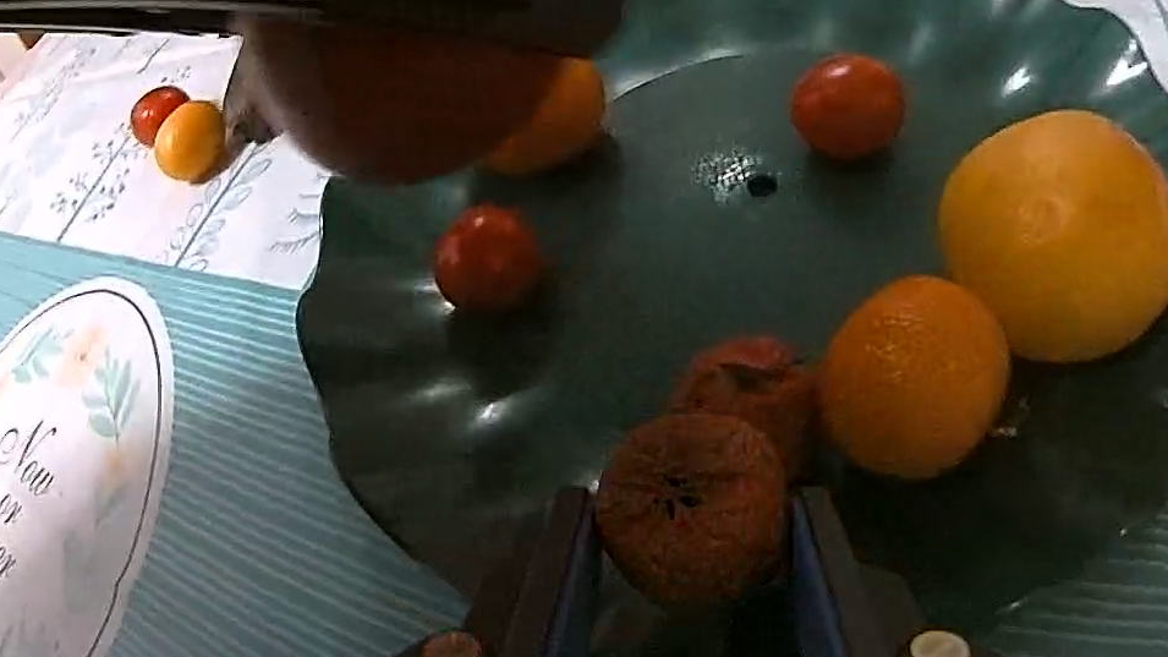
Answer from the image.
Q1. With respect to the camera, is the green plate seen at <698, 230> moved farther or closer when it's brought to the wrinkled brown fruit seen at <691, 496>?
A1. Closer

Q2. Is the green plate seen at <698, 230> down or up from the wrinkled brown fruit seen at <691, 496> as it appears in the image?
A2. Up

Q3. Considering only width, is the wrinkled brown fruit seen at <691, 496> too wide to pass between fingers opened to 1cm?
A3. Yes

